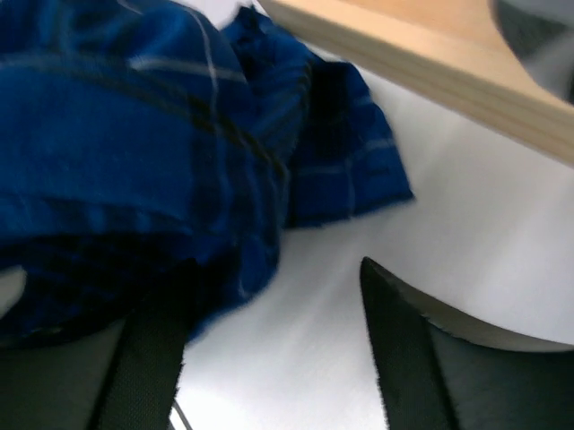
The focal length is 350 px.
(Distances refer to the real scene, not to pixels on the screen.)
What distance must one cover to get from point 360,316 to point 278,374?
2.84 inches

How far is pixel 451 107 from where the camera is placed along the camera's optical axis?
0.761 ft

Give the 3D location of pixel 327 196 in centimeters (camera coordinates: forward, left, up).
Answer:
(24.7, -2.9, 1.5)

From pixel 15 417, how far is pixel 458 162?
23.6 cm

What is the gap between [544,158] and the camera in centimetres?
19.9

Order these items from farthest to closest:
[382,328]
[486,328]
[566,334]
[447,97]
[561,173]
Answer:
1. [447,97]
2. [561,173]
3. [566,334]
4. [382,328]
5. [486,328]

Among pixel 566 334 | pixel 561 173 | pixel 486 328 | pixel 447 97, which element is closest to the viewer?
pixel 486 328

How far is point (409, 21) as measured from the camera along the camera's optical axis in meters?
0.266

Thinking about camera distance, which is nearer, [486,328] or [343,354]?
[486,328]

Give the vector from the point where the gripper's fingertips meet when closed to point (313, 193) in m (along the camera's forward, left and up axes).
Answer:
(0.103, -0.023, 0.037)

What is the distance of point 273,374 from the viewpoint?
24.6 cm

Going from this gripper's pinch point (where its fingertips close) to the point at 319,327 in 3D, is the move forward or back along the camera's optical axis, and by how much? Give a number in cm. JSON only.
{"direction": "forward", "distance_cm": 8.9}

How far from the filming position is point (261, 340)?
10.13 inches

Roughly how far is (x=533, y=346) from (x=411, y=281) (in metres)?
0.155

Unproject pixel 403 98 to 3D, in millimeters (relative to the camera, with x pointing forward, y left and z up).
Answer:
(255, -85, 87)

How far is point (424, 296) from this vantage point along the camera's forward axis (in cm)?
10.4

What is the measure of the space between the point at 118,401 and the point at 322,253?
186 mm

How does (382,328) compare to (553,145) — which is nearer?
(382,328)

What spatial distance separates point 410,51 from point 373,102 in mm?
44

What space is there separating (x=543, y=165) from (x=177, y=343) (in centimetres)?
21.3

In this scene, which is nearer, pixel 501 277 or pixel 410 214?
pixel 501 277

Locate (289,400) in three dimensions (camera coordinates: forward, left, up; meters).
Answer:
(0.234, -0.002, -0.123)

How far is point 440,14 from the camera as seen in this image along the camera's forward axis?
0.253 m

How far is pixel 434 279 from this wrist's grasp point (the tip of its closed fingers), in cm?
11.2

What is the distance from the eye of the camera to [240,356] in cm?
26.3

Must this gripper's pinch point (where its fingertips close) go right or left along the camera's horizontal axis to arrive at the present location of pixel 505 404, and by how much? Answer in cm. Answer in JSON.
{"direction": "right", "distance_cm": 4.0}

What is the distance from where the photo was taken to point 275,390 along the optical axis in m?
0.241
